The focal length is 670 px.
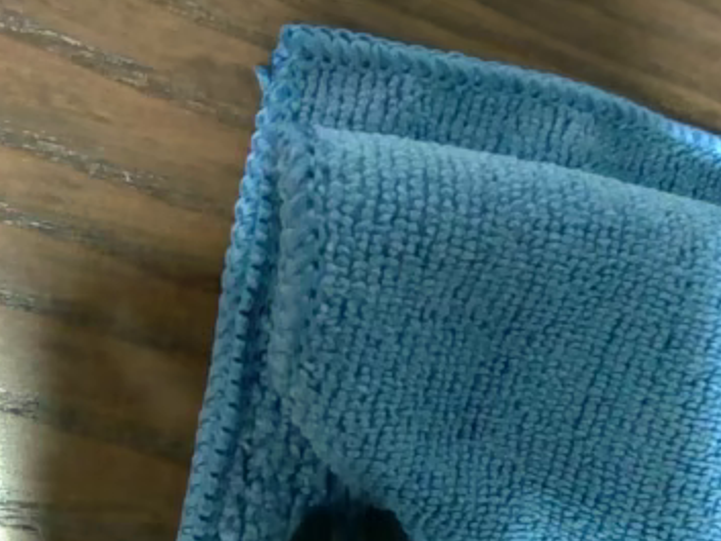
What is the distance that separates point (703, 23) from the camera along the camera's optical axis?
0.111 meters

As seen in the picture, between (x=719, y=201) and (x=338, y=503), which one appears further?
(x=719, y=201)

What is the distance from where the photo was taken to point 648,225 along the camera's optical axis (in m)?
0.096

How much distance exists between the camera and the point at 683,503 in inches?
3.94

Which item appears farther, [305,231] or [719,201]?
[719,201]

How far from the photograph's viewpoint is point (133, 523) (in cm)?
9.0

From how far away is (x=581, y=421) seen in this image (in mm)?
95

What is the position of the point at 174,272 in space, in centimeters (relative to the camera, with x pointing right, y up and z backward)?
(-2.5, 0.0, -9.0)

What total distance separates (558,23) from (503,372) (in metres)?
0.054

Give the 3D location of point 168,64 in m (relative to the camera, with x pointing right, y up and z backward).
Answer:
(-0.026, 0.027, -0.088)

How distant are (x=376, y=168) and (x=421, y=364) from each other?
0.027m

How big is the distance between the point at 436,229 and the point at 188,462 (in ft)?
0.155

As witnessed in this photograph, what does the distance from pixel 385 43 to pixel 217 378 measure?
2.03 inches

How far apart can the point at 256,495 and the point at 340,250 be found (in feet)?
0.113

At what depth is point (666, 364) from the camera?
97 millimetres

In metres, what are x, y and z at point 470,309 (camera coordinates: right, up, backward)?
(0.015, -0.005, -0.090)

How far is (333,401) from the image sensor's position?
8.6 centimetres

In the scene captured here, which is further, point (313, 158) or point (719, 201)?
point (719, 201)

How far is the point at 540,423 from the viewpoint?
9.4cm

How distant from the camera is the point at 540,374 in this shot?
9.3 cm

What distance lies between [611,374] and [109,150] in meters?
0.076
